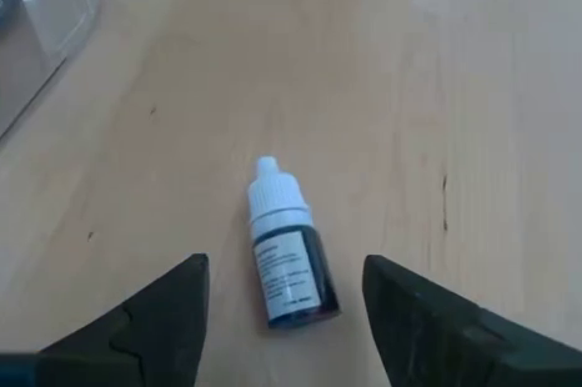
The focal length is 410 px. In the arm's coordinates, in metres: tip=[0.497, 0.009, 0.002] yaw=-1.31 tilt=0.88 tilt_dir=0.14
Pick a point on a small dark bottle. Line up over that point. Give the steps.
Small dark bottle: at (290, 264)
Where the gripper would land: (288, 285)
Error right in the picture ≈ -0.002 m
Error up in the picture ≈ 0.001 m
Picture right, in the arm's axes = (cos(yaw), sin(yaw)) = (cos(-1.31), sin(-1.31)) = (0.258, -0.966)
Picture up, in the arm's axes = (-sin(yaw), cos(yaw)) = (0.966, 0.258)
Move = error right · picture right + error up · picture up = -0.002 · (0.258, -0.966) + 0.001 · (0.966, 0.258) = (0.000, 0.002) m
Target = tip + move = (0.497, 0.009) + (0.000, 0.002) = (0.497, 0.011) m
Distance to move = √(0.000² + 0.002²) = 0.002 m
Lined up to begin with (within 0.02 m)? 0.002 < 0.02, so yes
